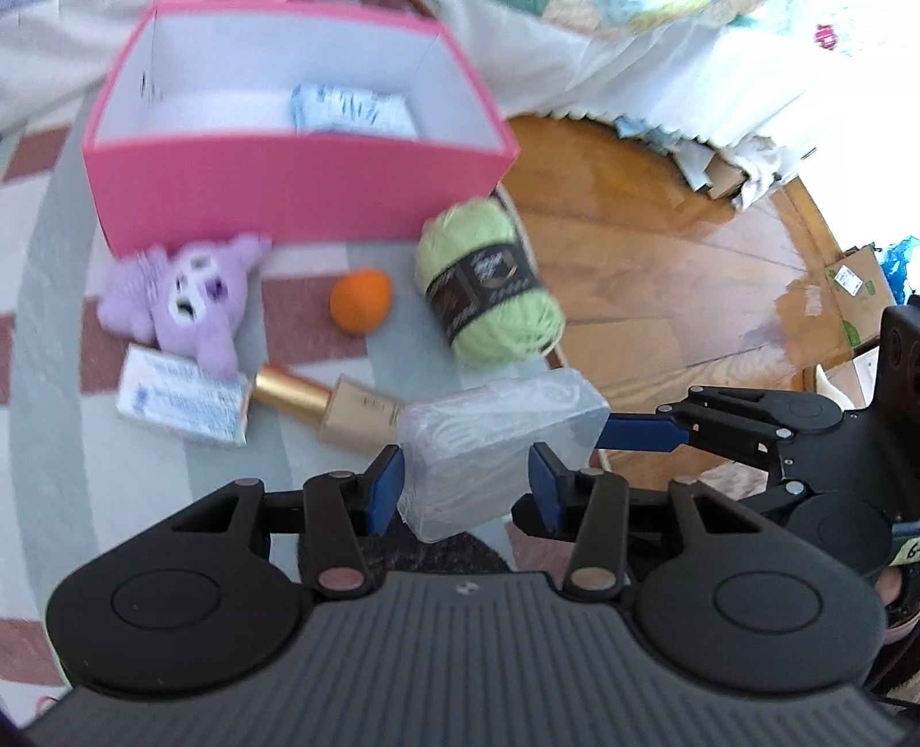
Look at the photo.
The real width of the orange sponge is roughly 4 cm.
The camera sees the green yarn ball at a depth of 28 cm.
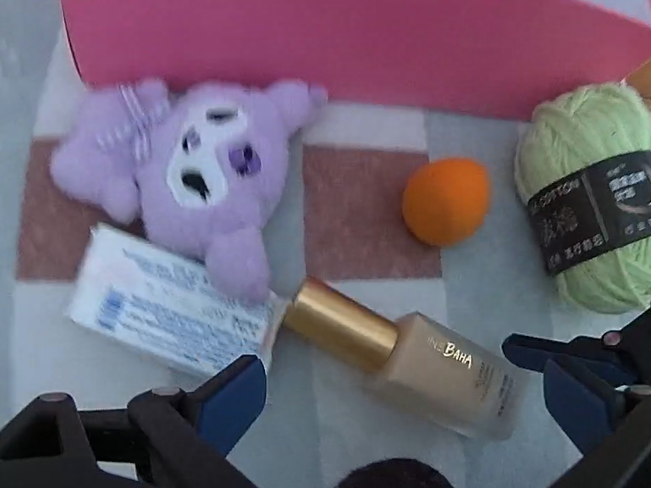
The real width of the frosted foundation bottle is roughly 4 cm.
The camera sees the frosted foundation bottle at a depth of 21 cm.
